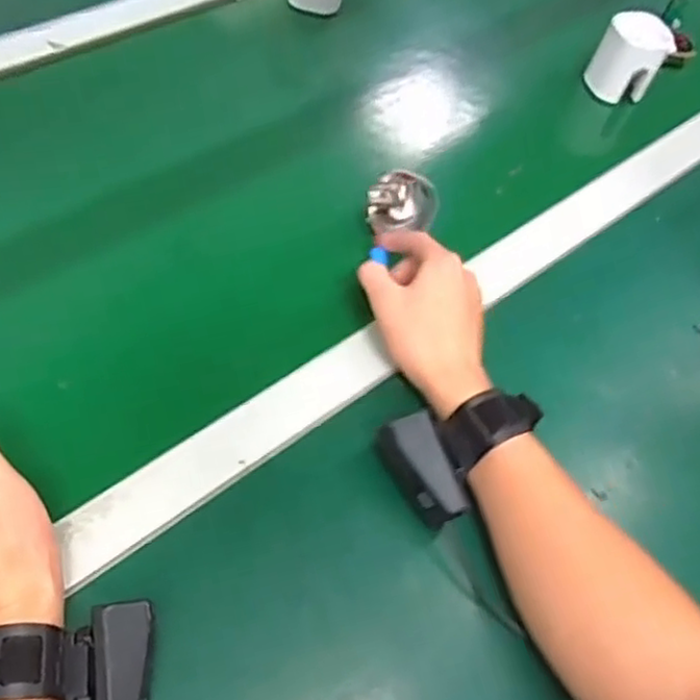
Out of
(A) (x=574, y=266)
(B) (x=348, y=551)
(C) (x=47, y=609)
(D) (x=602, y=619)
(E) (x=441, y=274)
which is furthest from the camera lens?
(A) (x=574, y=266)

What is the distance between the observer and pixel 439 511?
444 millimetres

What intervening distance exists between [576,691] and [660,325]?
33.0 centimetres

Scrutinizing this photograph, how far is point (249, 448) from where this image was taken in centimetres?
47.1

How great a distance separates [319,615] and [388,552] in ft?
0.190

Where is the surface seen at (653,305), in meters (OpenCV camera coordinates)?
(0.250, -0.034, 0.623)

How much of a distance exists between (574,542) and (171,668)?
0.771ft

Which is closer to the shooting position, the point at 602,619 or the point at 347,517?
the point at 602,619

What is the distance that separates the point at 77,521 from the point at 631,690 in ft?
1.046

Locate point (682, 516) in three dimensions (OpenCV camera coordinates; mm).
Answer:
(232, 119, 519)

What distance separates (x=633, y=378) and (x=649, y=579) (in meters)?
0.214

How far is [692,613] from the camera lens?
381 mm

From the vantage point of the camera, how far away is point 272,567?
417 millimetres

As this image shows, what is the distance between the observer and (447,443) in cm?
45.7

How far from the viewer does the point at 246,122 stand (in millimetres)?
751

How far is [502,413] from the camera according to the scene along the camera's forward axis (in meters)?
0.456

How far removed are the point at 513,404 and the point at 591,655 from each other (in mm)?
152

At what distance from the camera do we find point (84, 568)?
0.399 metres

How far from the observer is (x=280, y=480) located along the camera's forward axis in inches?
17.36

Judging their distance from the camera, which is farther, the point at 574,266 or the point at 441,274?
the point at 574,266

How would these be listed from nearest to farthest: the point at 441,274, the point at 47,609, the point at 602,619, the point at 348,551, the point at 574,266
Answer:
the point at 47,609, the point at 602,619, the point at 348,551, the point at 441,274, the point at 574,266

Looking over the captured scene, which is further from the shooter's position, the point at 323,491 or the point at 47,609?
the point at 323,491

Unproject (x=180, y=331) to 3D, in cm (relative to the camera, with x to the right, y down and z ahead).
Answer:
(-16.2, -1.6, 67.5)
